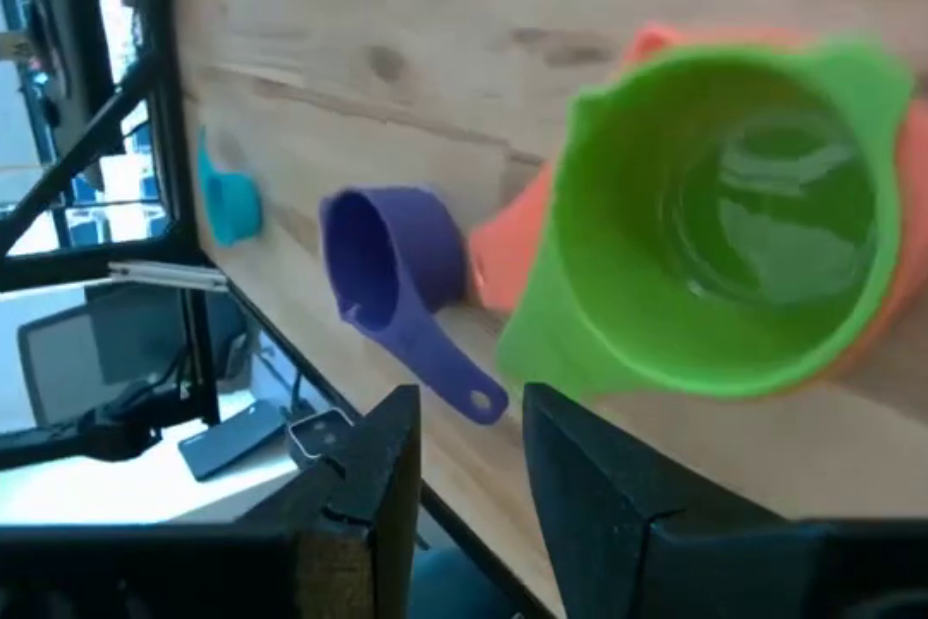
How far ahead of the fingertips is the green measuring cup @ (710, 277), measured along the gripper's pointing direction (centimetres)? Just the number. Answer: 6.9
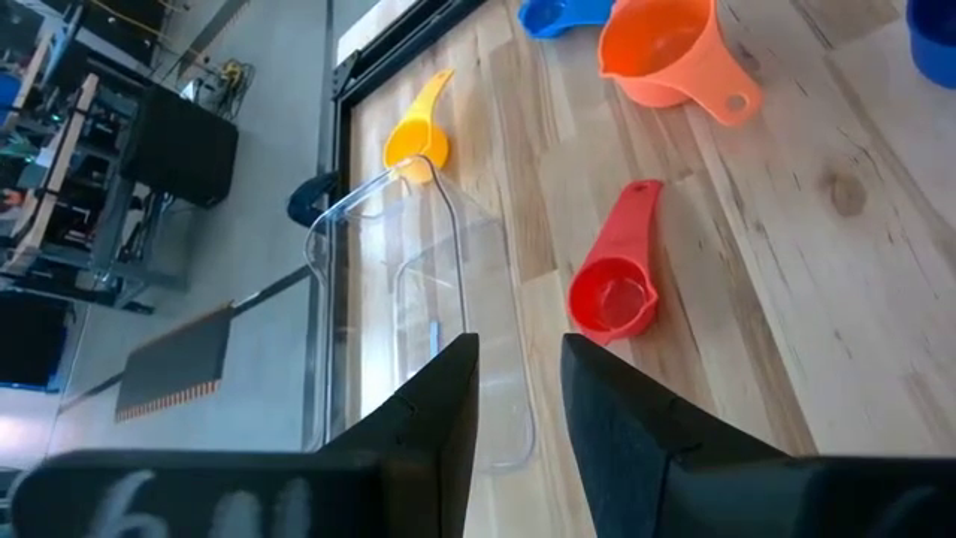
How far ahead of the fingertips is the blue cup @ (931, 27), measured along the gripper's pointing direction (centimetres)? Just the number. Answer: 19.3
